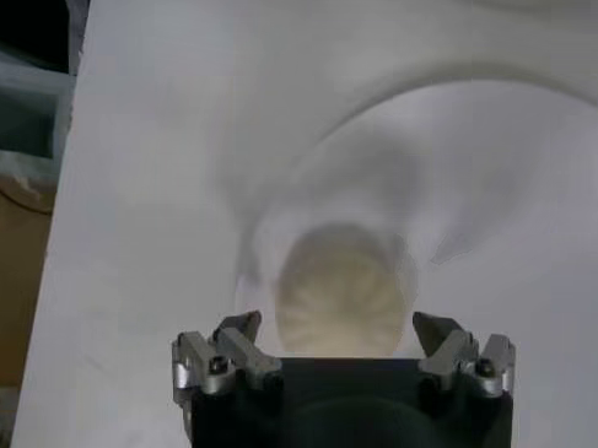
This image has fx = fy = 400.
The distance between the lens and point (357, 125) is 0.252 metres.
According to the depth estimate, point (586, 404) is 0.260 metres from the camera.
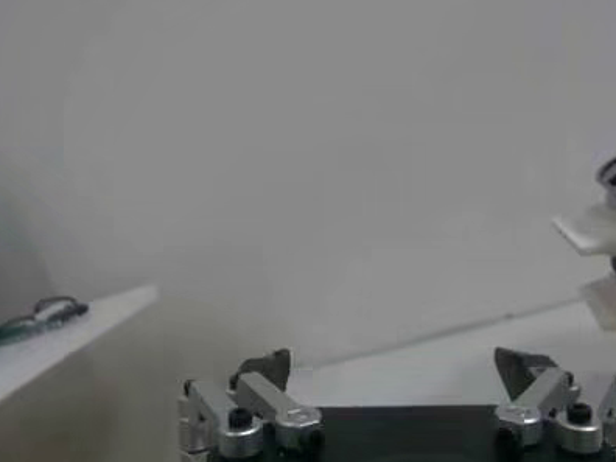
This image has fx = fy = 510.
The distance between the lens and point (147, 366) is 0.842 metres.
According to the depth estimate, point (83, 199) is 0.810 metres from the camera.
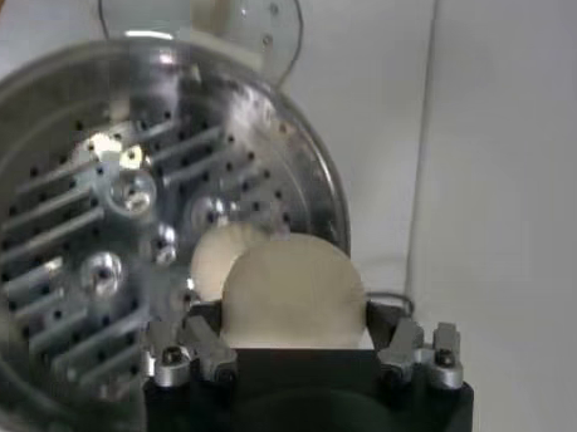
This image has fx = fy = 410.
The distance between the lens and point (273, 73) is 0.580 metres.
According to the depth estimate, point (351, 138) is 0.601 metres from the camera.
